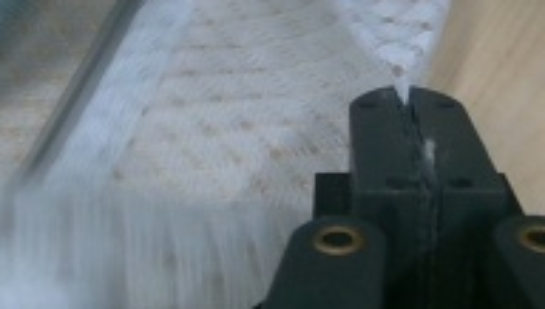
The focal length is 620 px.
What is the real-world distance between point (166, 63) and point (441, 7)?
51 mm

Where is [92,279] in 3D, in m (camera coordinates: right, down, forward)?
(-0.027, 0.019, 0.100)

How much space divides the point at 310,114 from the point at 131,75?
1.25 inches

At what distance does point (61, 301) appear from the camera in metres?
0.10

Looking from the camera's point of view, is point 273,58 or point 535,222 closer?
point 535,222

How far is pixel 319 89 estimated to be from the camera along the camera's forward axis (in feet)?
0.33

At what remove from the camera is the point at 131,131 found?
0.10 metres

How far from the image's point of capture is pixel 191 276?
98 millimetres

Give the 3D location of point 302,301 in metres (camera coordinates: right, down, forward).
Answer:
(0.003, 0.014, 0.062)

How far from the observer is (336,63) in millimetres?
102

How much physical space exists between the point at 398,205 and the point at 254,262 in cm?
2.9

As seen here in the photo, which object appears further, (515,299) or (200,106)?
(200,106)

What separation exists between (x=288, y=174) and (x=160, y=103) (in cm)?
2.5

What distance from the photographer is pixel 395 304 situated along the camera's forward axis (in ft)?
0.26

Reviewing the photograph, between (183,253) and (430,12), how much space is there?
0.193 ft

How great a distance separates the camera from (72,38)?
0.12 m

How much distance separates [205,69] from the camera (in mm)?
106

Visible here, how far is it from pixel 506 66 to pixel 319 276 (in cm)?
7.7

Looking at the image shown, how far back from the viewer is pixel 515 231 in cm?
6.8

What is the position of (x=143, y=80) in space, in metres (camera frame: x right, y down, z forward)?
(-0.021, -0.013, 0.107)

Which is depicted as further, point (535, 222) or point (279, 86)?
point (279, 86)
